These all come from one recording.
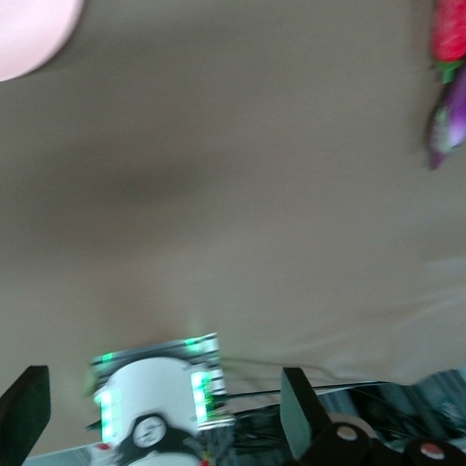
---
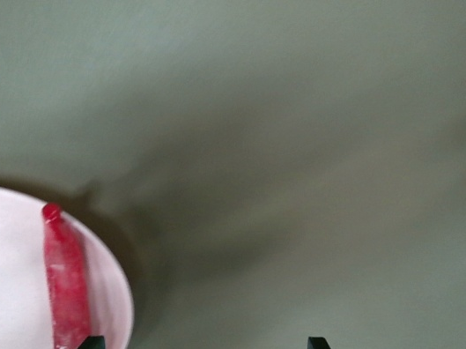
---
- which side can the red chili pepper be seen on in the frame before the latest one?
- Right.
